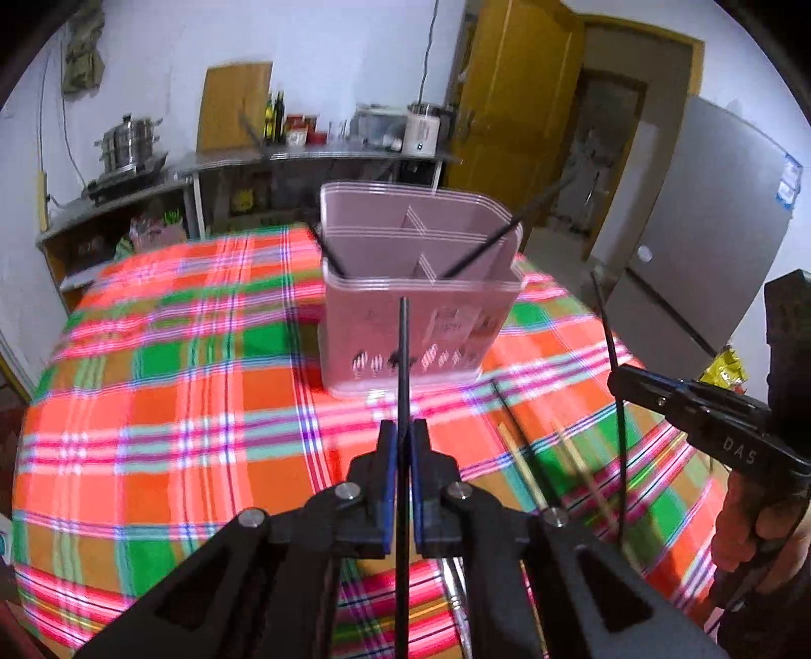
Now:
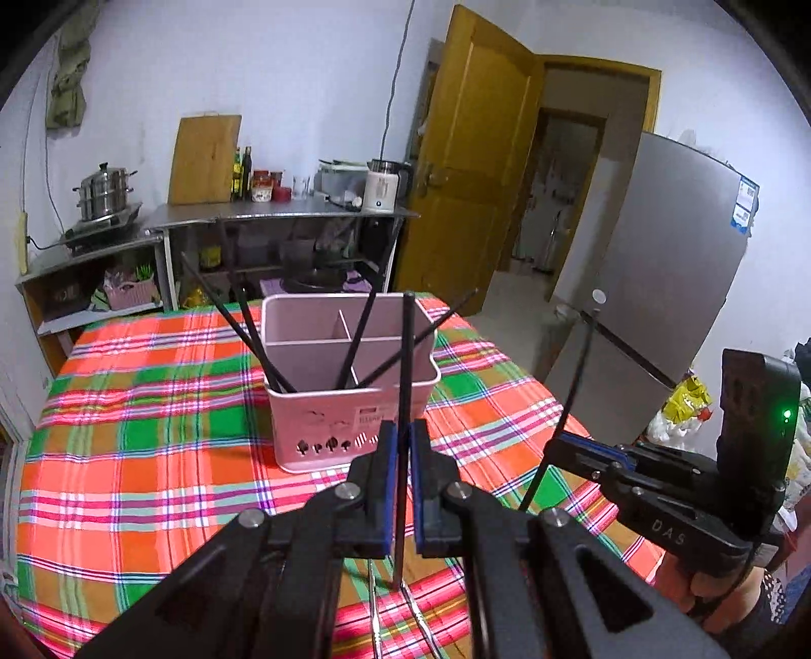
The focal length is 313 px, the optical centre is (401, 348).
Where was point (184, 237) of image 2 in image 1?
[214, 184]
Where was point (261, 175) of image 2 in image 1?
[295, 120]
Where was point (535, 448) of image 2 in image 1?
[604, 386]
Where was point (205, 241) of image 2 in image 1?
[236, 186]
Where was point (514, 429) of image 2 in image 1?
[583, 364]
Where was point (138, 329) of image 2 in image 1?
[165, 256]
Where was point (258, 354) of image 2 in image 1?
[319, 232]
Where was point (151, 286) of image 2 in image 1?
[180, 230]
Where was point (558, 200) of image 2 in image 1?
[597, 162]
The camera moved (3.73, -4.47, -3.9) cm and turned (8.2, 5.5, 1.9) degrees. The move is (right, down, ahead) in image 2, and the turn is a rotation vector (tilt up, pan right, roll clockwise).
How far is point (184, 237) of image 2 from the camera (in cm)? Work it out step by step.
Same point in image 1: (214, 184)
Lens distortion: too large to triangulate
Estimated depth ≈ 109.8 cm
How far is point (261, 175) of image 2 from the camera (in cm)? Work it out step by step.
Same point in image 1: (295, 120)
Lens distortion: too large to triangulate
Estimated depth ≈ 122.8 cm
